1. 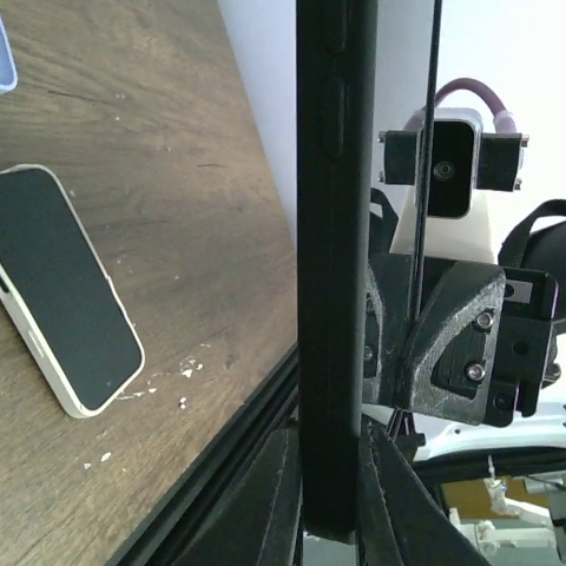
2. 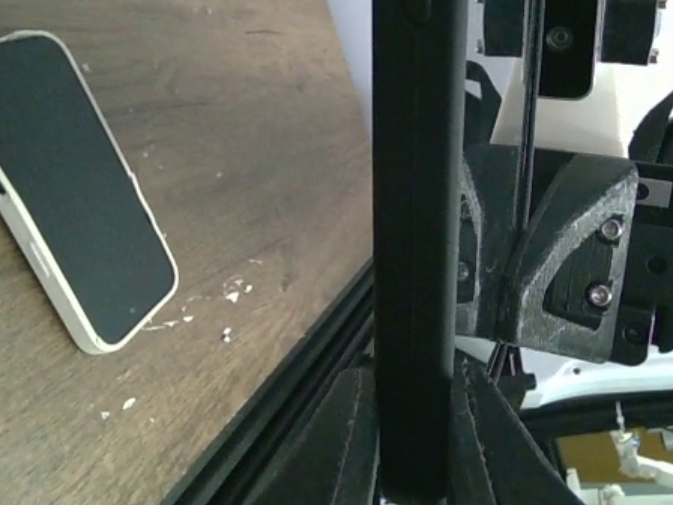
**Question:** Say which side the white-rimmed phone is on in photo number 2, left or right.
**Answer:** left

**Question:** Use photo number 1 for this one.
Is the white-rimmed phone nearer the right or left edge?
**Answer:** left

